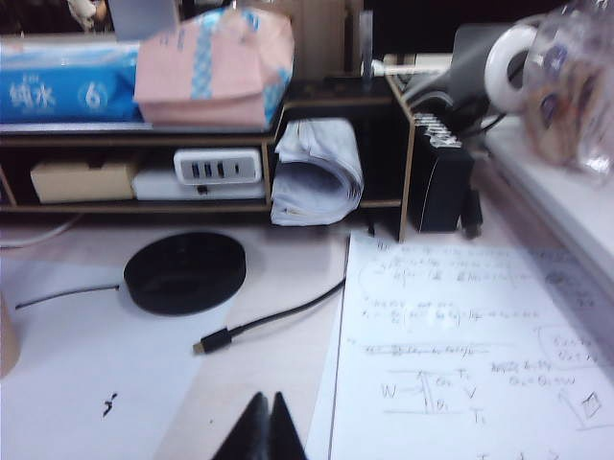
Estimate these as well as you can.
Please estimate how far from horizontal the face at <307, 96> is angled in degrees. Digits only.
3
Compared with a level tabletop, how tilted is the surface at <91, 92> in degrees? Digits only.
72
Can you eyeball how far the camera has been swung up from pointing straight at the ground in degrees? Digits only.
59
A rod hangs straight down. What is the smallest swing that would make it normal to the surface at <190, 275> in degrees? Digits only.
3
